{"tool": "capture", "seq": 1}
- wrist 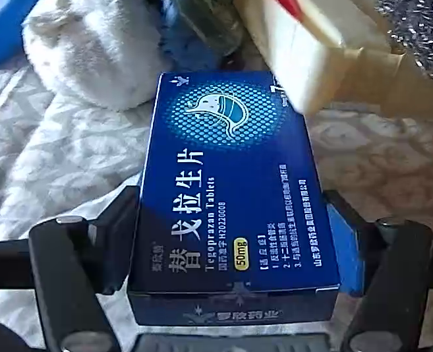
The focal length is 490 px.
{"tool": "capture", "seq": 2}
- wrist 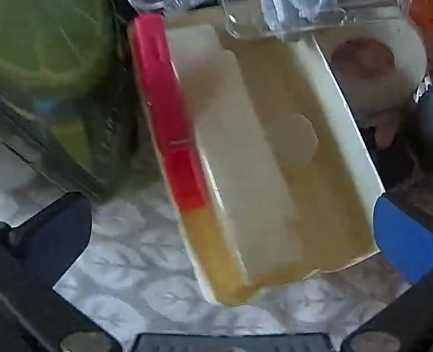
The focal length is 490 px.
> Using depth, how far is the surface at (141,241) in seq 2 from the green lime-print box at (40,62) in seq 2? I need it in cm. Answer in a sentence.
Measured in 3D, the distance from the surface at (141,241) in seq 2 to the green lime-print box at (40,62) in seq 2 is 8.6 centimetres.
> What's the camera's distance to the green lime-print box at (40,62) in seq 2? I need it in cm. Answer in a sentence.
The distance between the lens and the green lime-print box at (40,62) in seq 2 is 15.6 centimetres.
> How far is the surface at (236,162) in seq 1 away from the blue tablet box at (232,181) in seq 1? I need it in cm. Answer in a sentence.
A straight line from the surface at (236,162) in seq 1 to the blue tablet box at (232,181) in seq 1 would be 0.7 centimetres long.
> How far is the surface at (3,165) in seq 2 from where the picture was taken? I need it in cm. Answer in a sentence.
In camera coordinates, the surface at (3,165) in seq 2 has a depth of 17.1 centimetres.
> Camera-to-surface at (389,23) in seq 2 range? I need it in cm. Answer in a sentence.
The depth of the surface at (389,23) in seq 2 is 20.3 centimetres.
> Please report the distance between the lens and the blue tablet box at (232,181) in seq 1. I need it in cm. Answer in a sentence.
The z-distance from the camera to the blue tablet box at (232,181) in seq 1 is 14.0 centimetres.
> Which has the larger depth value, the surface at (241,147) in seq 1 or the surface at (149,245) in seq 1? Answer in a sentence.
Of the surface at (241,147) in seq 1 and the surface at (149,245) in seq 1, the one farther from the camera is the surface at (241,147) in seq 1.
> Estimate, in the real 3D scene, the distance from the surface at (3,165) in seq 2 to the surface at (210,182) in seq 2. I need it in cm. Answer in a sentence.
Measured point to point, the surface at (3,165) in seq 2 and the surface at (210,182) in seq 2 are 7.7 centimetres apart.
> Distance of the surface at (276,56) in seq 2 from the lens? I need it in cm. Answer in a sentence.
The surface at (276,56) in seq 2 sits 18.3 centimetres from the camera.
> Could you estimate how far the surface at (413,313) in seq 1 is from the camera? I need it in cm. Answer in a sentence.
The z-distance from the camera to the surface at (413,313) in seq 1 is 7.2 centimetres.
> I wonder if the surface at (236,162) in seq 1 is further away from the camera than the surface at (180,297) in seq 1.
Yep.
